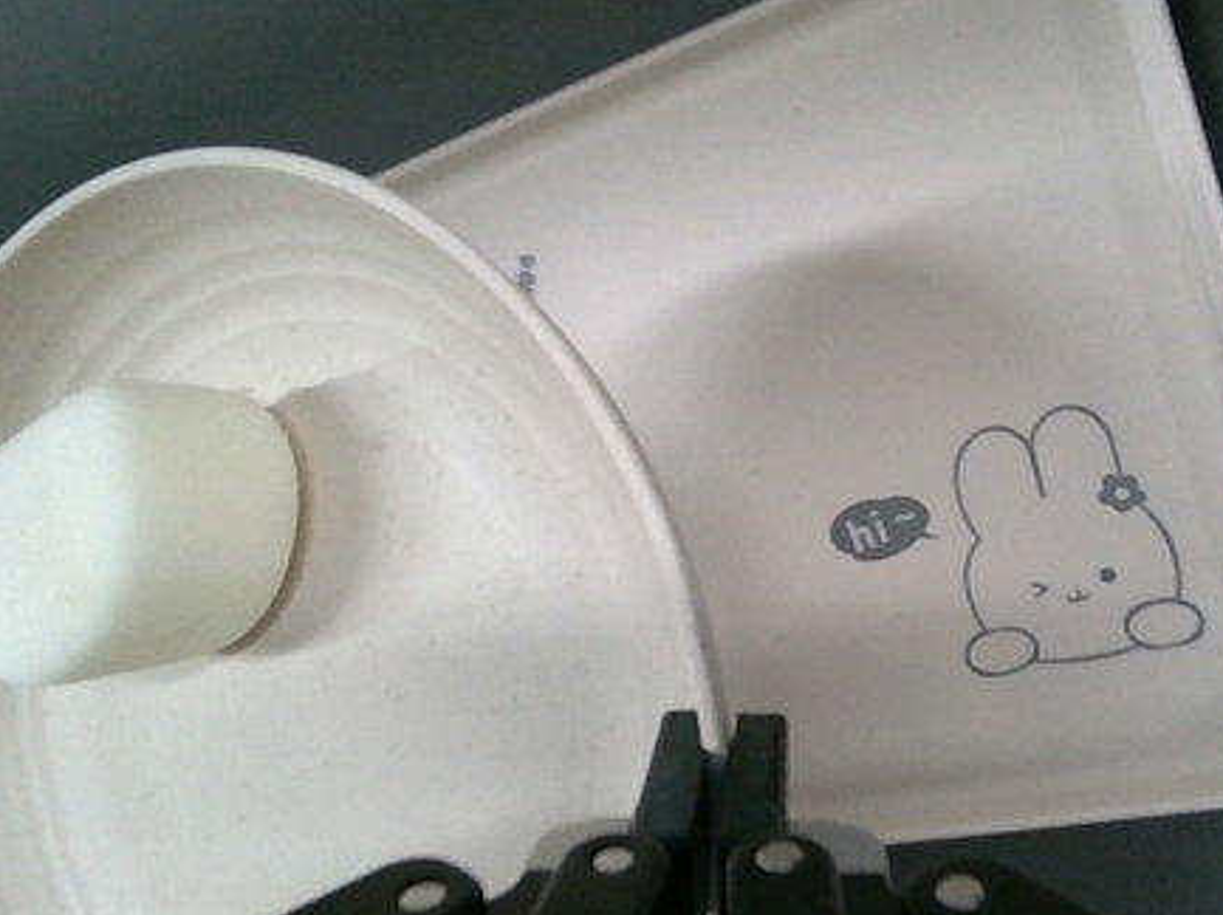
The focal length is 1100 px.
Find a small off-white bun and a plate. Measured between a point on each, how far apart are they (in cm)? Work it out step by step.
Small off-white bun: pixel (122, 537), depth: about 16.3 cm
Plate: pixel (882, 247), depth: about 28.6 cm
Offset across the image: about 14.1 cm
Depth offset = 28.6 - 16.3 = 12.3 cm
Straight-line distance = sqrt(offset across the image^2 + depth offset^2) = sqrt(14.1^2 + 12.3^2) = 18.7 cm
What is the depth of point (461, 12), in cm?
33.6
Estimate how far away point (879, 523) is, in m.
0.29
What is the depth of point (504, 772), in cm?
17.9
